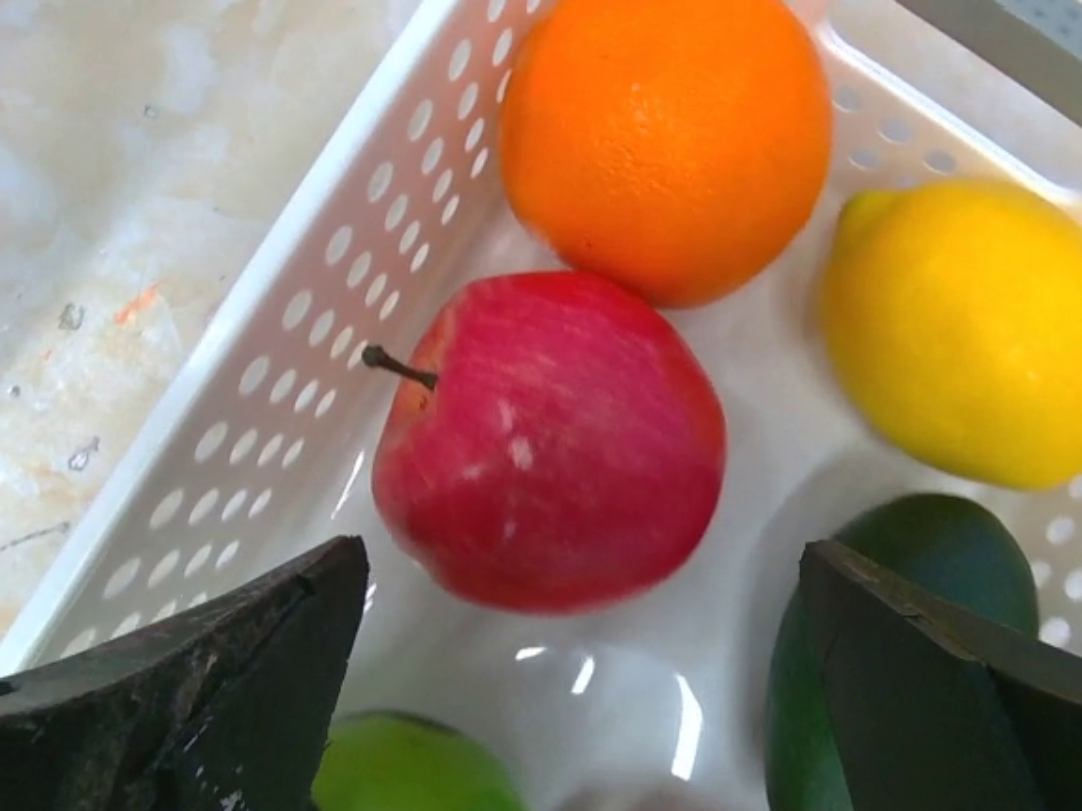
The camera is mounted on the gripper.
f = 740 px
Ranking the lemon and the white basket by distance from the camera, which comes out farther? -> The white basket.
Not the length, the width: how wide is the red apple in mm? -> 76 mm.
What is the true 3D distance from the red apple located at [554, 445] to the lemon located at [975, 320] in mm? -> 99 mm.
